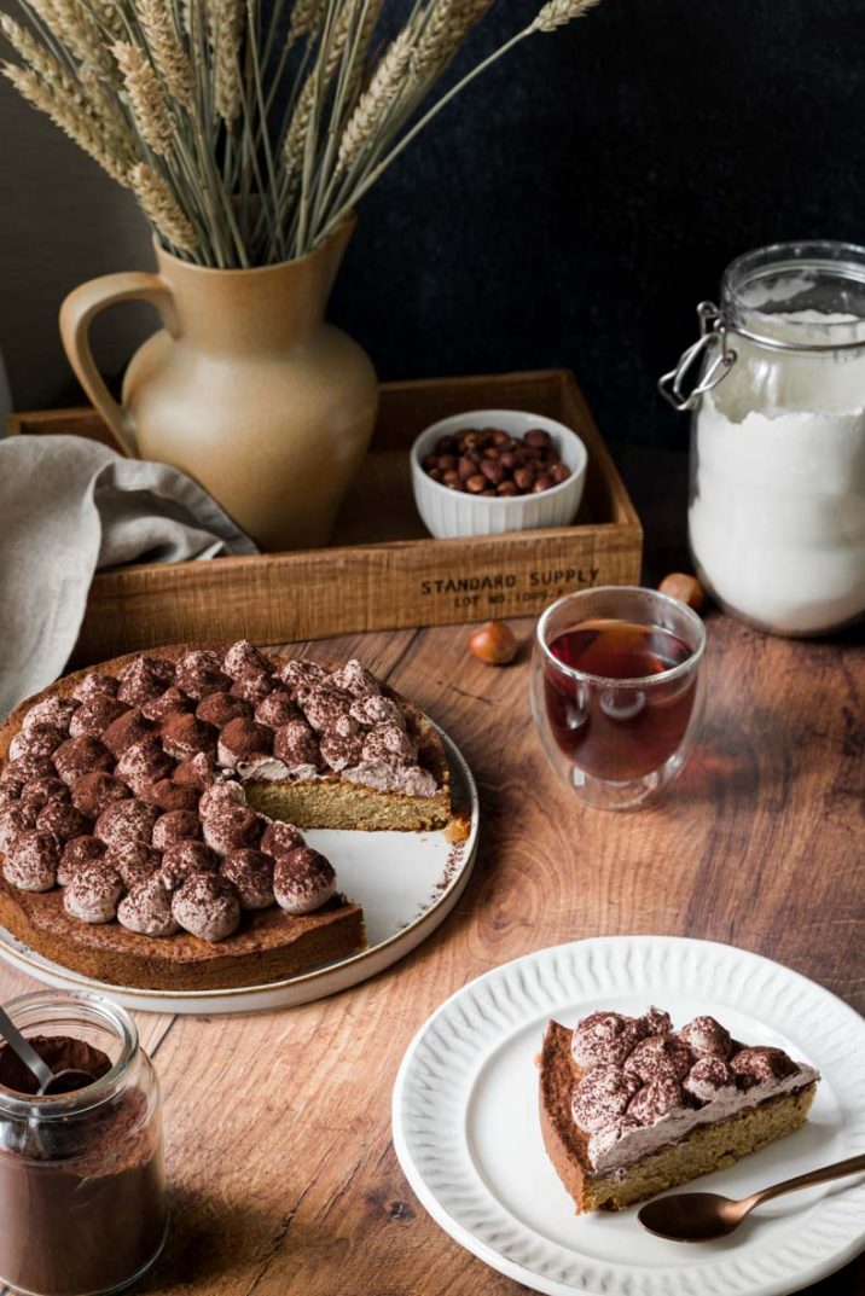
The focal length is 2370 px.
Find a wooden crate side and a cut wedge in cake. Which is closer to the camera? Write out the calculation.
Wooden crate side: pixel (350, 587), depth ≈ 124.5 cm
Cut wedge in cake: pixel (660, 1104), depth ≈ 95.1 cm
Depths: 95.1 < 124.5
Answer: cut wedge in cake
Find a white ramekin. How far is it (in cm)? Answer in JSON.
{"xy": [489, 507], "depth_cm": 124.9}
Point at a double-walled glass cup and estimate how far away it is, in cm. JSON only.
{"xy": [615, 705], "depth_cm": 111.8}
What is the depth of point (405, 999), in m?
1.051
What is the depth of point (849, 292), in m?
1.234
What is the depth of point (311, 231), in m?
1.213
